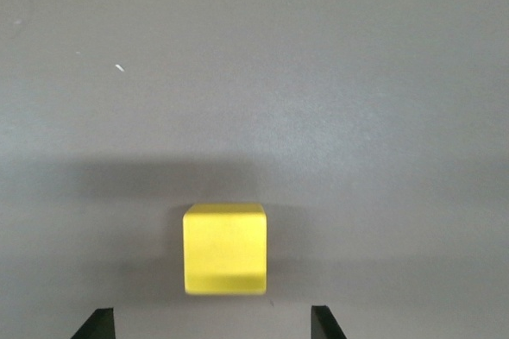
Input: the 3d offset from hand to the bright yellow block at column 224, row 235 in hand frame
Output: Right: 0.5 centimetres, then up: 3.1 centimetres, then forward: 3.3 centimetres.
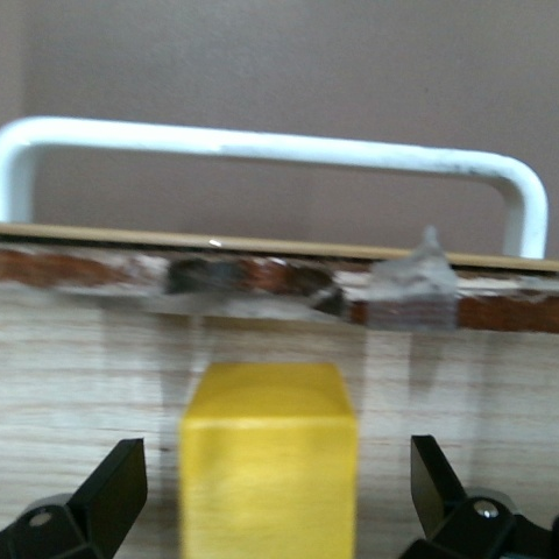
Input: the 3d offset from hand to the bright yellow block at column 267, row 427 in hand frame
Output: Left: 0.0 centimetres, then up: 2.5 centimetres, then back: 4.1 centimetres.
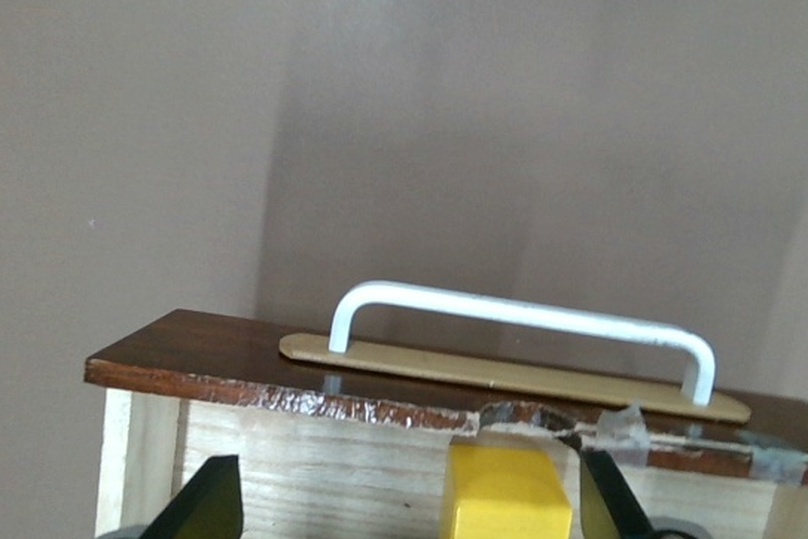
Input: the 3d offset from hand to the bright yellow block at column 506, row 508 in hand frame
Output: Right: 3.5 centimetres, then down: 5.2 centimetres, then forward: 6.5 centimetres.
